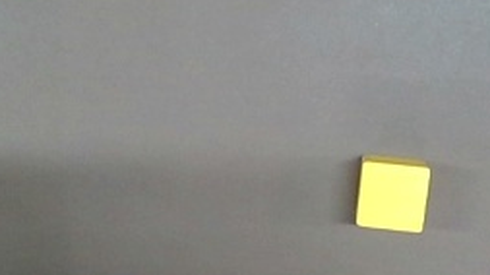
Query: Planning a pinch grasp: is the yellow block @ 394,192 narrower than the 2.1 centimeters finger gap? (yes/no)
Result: No
